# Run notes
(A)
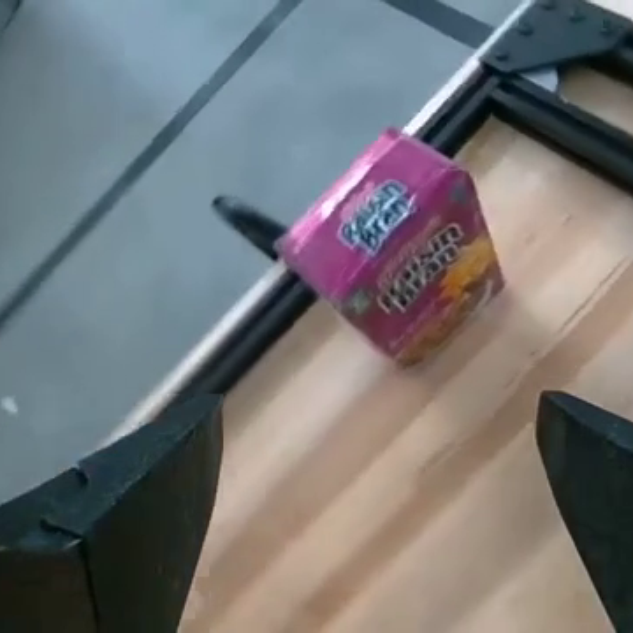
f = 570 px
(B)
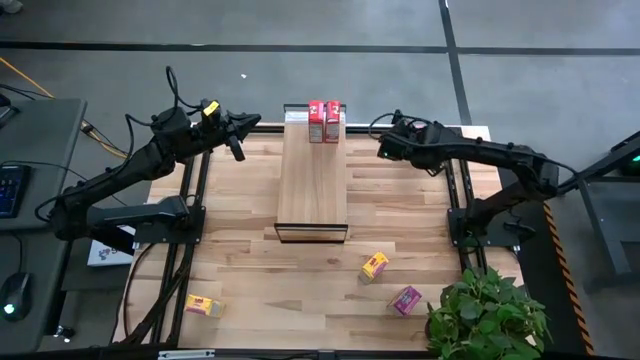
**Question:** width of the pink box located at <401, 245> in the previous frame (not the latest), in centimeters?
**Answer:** Looks like 7.4 cm.

